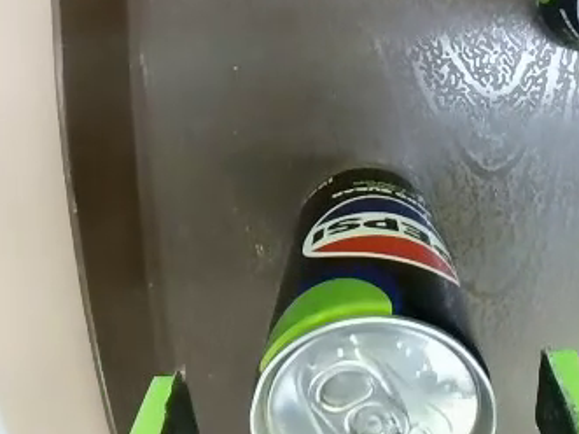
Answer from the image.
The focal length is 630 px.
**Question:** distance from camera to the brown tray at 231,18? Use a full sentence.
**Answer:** The brown tray at 231,18 sits 215 mm from the camera.

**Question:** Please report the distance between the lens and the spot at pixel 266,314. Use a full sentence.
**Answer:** The distance from the camera to the spot at pixel 266,314 is 253 mm.

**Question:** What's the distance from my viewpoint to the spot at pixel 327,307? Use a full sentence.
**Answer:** Along the camera's viewing axis, the spot at pixel 327,307 is 127 mm out.

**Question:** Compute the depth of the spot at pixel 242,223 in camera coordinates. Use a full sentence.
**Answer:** Measured from the camera, the spot at pixel 242,223 is 240 mm away.

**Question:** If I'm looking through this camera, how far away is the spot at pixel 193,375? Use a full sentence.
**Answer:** In camera coordinates, the spot at pixel 193,375 has a depth of 267 mm.

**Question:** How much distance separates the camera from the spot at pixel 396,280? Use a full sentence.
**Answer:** The spot at pixel 396,280 sits 134 mm from the camera.

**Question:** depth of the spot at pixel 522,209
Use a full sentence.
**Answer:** The estimated depth of the spot at pixel 522,209 from the camera is 228 mm.

